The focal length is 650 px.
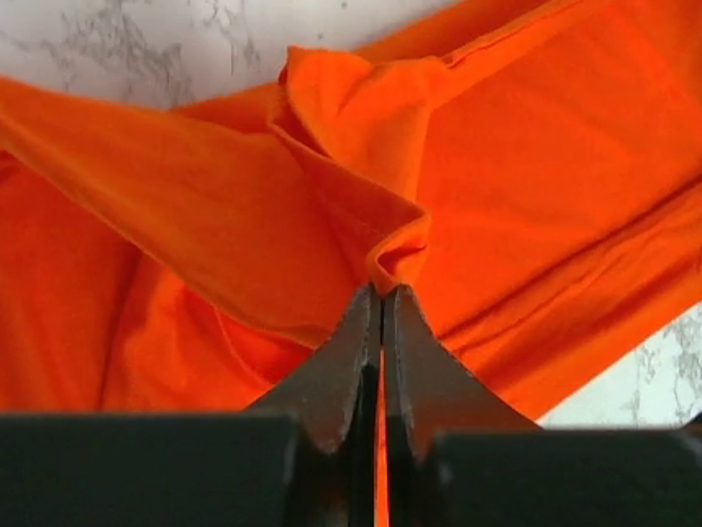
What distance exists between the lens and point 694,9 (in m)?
0.463

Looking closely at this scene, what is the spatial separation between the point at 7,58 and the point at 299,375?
237 millimetres

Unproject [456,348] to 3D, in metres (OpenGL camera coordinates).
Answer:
(0.063, -0.050, -0.381)

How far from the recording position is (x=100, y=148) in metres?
0.232

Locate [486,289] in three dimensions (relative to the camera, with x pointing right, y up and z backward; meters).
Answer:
(0.083, -0.016, -0.392)

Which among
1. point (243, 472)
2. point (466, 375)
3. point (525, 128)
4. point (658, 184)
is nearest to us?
point (243, 472)

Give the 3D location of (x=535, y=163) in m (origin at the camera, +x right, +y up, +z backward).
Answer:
(0.118, 0.064, -0.401)

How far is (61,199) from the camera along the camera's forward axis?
0.274 m

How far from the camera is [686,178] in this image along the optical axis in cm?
47.7

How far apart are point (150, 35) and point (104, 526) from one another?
0.290m

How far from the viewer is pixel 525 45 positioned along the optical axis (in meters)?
0.362

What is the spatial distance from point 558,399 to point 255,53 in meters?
0.291

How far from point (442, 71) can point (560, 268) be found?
0.175m

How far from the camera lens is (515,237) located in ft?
1.309

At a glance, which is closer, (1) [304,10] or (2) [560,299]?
(1) [304,10]

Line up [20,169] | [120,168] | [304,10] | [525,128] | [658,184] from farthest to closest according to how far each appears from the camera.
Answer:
1. [658,184]
2. [525,128]
3. [304,10]
4. [20,169]
5. [120,168]

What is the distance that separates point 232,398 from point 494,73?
238 millimetres

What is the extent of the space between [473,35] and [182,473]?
35.3cm

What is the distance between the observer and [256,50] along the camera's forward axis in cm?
31.0

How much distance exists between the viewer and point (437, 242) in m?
0.370

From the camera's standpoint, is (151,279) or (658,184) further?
(658,184)

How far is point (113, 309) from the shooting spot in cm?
28.7

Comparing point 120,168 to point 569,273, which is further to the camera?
point 569,273
